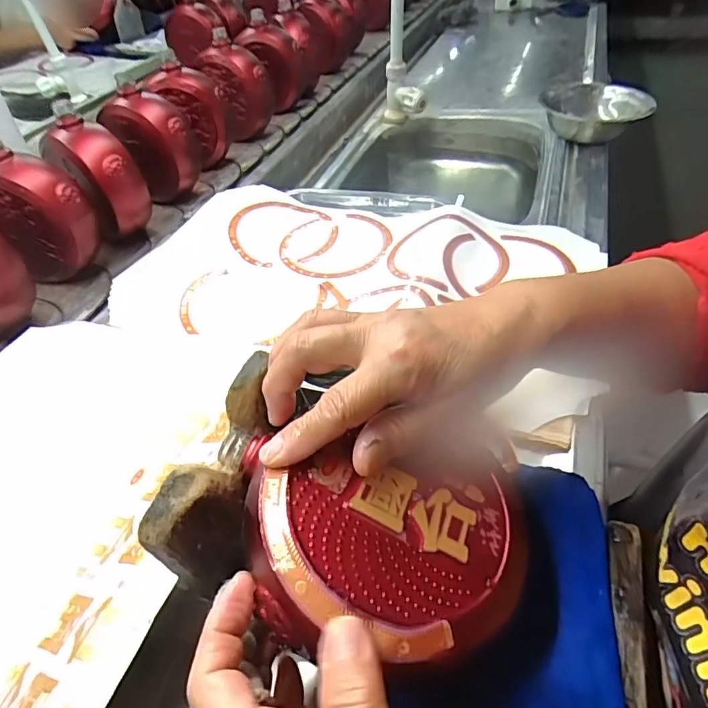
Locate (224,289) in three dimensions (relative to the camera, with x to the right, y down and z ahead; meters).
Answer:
(-0.148, -0.074, 0.565)

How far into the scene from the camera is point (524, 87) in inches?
58.01

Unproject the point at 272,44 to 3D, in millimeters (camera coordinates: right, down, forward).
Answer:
(-158, -595, 951)

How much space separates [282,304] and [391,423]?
0.350 m

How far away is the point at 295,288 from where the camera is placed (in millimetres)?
575

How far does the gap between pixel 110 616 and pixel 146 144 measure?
59.6cm

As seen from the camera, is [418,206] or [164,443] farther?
[418,206]

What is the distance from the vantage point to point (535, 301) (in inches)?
10.40

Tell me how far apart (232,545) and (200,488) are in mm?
39

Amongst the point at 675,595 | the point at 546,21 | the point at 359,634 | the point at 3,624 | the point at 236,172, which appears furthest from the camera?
the point at 546,21

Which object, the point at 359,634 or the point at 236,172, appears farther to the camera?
the point at 236,172

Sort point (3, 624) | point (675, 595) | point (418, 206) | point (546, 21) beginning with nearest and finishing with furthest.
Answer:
point (675, 595) → point (3, 624) → point (418, 206) → point (546, 21)

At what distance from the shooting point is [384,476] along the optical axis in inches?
9.57

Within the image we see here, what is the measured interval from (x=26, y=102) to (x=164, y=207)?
91.7 centimetres

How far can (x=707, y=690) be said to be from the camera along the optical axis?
203 mm

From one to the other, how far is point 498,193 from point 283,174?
36.6cm

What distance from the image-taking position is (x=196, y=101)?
2.378 feet

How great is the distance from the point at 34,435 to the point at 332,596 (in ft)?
1.012

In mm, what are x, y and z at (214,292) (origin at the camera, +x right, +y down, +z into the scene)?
(-157, -69, 556)

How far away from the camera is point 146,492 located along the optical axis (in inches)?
13.03

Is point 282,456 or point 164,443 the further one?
point 164,443

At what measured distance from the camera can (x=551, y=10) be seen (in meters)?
1.382

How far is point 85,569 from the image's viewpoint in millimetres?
299
